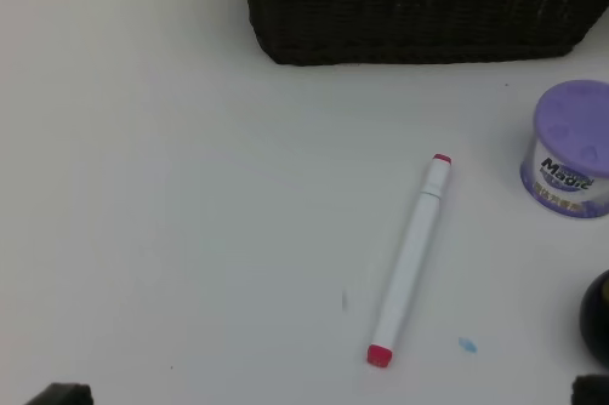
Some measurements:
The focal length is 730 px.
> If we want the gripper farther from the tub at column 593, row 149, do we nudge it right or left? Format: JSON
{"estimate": "left"}
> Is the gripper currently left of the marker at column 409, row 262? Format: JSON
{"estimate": true}
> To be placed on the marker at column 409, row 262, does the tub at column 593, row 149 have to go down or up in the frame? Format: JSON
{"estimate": "down"}
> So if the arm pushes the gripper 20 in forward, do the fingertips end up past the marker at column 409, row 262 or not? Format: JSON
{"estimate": true}
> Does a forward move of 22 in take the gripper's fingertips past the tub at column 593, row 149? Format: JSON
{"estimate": true}
